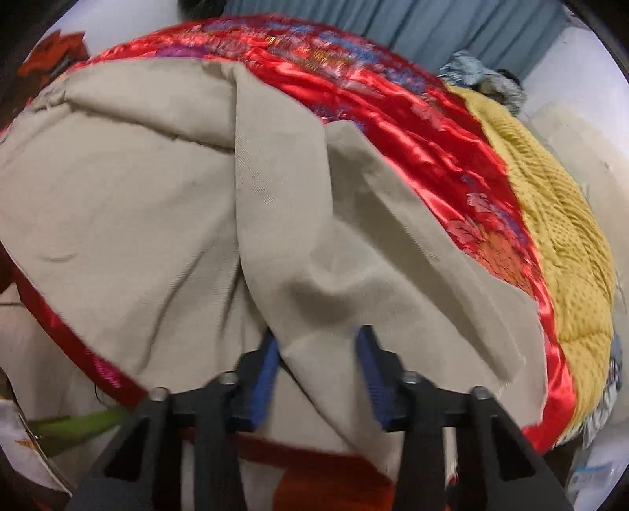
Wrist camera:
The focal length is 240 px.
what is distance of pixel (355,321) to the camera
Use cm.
12.1 cm
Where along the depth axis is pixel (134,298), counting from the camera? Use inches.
3.9 in
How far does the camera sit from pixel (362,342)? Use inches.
4.2 in
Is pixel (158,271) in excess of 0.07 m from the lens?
yes
